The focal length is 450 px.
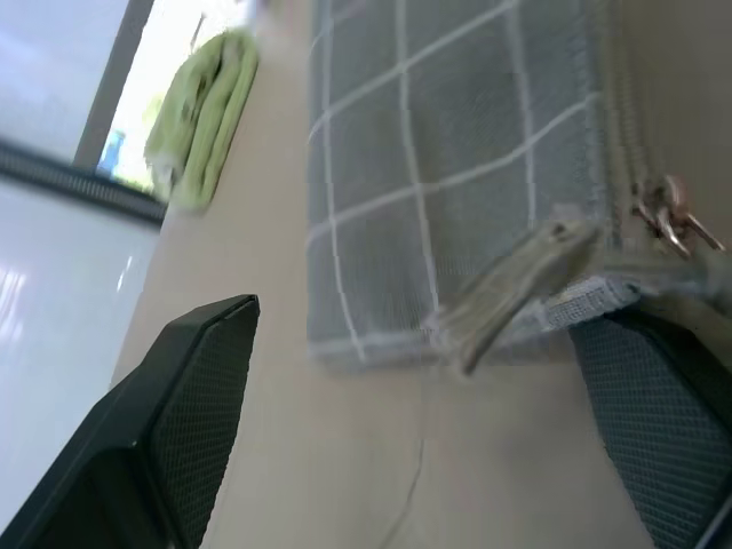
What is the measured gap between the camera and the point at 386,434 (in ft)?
0.450

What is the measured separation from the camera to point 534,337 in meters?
0.087

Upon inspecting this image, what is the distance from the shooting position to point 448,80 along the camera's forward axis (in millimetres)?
125

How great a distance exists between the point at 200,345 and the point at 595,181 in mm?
76

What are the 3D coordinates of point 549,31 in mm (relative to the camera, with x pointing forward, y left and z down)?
(101, -41, -56)

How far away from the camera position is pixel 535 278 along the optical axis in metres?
0.078

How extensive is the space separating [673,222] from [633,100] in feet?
0.094

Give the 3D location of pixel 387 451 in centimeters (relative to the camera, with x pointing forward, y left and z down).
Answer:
(13.5, -0.6, 5.1)

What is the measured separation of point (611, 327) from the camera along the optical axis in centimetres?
7.6

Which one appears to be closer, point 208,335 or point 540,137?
point 208,335

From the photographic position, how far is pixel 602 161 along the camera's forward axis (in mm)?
85

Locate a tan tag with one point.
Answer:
(515, 286)

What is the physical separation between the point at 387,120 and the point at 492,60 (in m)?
0.039

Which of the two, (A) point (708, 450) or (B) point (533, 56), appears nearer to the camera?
(A) point (708, 450)

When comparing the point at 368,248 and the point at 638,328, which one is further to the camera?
the point at 368,248

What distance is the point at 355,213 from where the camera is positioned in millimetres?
146

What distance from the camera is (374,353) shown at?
0.136m

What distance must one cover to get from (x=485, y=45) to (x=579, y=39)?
26mm
